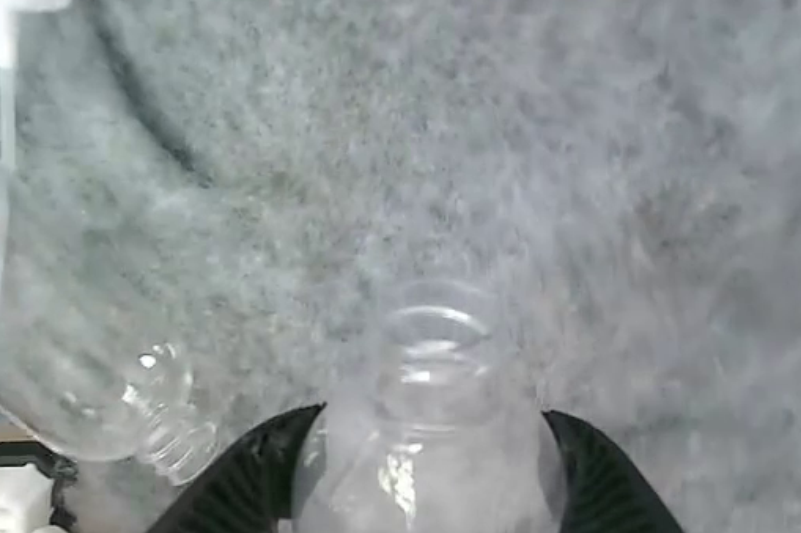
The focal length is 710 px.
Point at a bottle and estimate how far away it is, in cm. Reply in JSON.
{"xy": [431, 480], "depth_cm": 11.0}
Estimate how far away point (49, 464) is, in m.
0.227
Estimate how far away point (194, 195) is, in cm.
17.6
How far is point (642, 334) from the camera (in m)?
0.179
